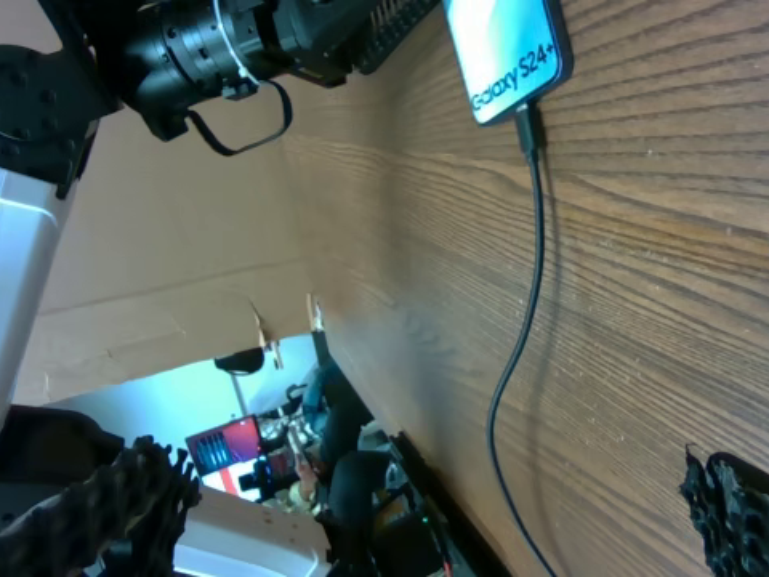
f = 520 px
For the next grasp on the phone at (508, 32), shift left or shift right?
Right.
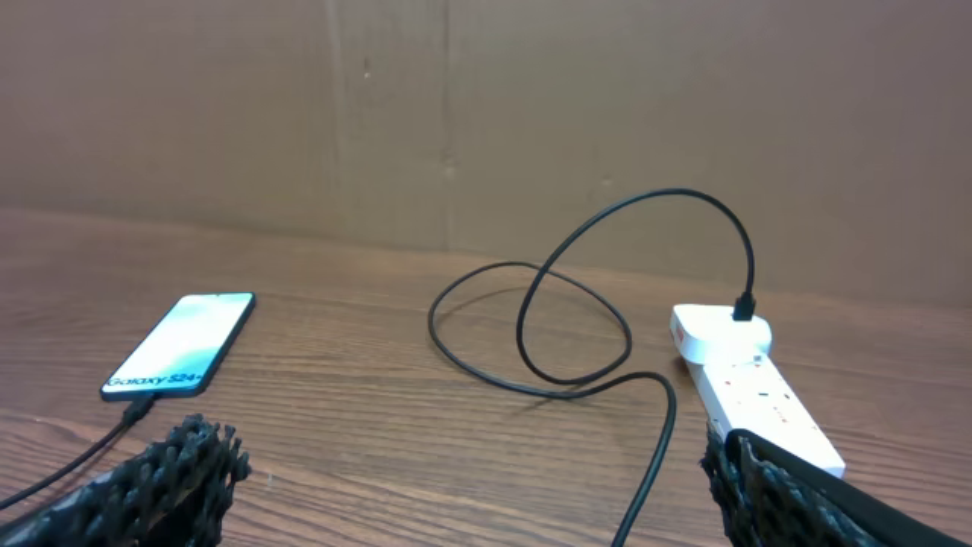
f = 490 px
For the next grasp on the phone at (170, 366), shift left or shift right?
Left.
